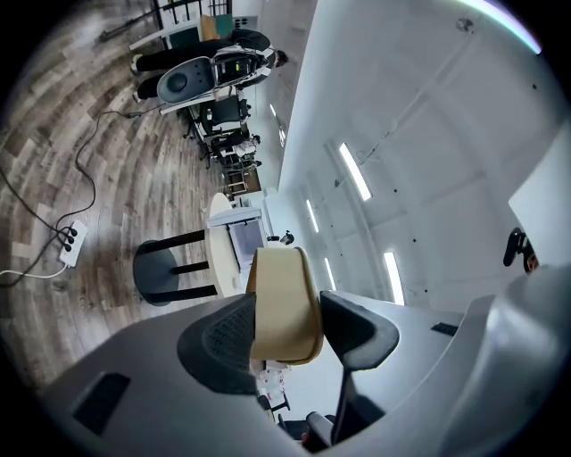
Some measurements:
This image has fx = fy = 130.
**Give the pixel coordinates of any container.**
284,303

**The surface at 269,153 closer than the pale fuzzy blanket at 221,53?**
I don't see a pale fuzzy blanket.

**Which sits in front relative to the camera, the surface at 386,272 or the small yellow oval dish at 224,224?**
I don't see a small yellow oval dish.

